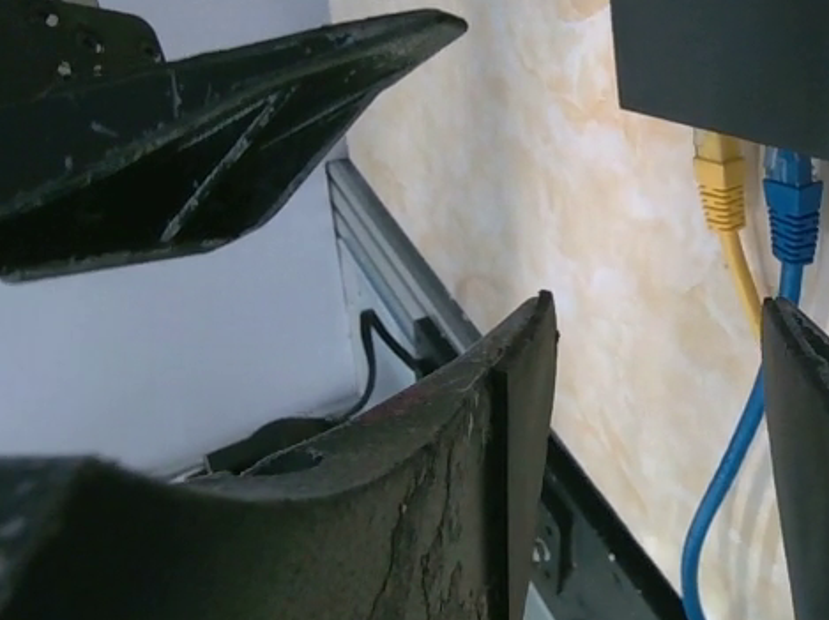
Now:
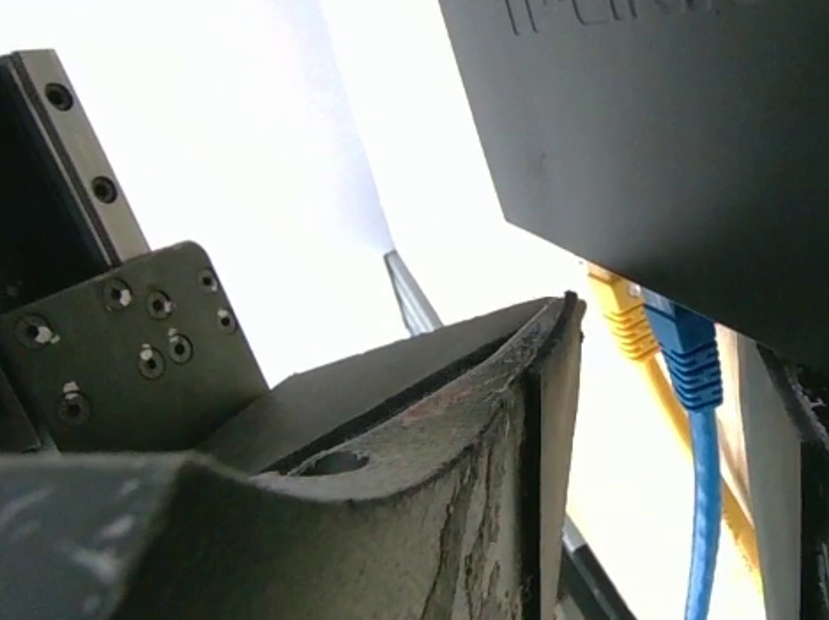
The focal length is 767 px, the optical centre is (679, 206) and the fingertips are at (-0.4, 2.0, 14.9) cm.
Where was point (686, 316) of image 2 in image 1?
[808, 187]
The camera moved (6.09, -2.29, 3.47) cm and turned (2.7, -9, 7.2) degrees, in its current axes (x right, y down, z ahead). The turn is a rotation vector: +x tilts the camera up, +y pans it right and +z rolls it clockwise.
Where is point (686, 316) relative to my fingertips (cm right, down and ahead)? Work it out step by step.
Same point in image 1: (808, 187)
Lens distortion: small
Without the rotation = (808, 187) rotated by (-2.7, 9, -7.2) degrees = (935, 199)
Parallax in x = 935 - 686 = 249 px
Pixels from centre = 935 - 679 = 256 px
Depth = (focal length * move right - pixels from centre * move ahead) / parallax = (767 * 6.09 - 256 * 3.47) / 249 = (4671.03 - 888.32) / 249 = 3782.71 / 249 = 15.2 cm
Right of the camera = (x - centre x) * depth / focal length = (686 - 679) * 15.2 / 767 = 0.1 cm
Down from the camera = (y - centre y) * depth / focal length = (316 - 206) * 15.2 / 767 = 2.2 cm
From the fingertips = (right, down, depth) - fingertips = (0.1, 2.2, 15.2) - (-0.4, 2.0, 14.9) = (0.5, 0.2, 0.3) cm
Between the fingers? yes
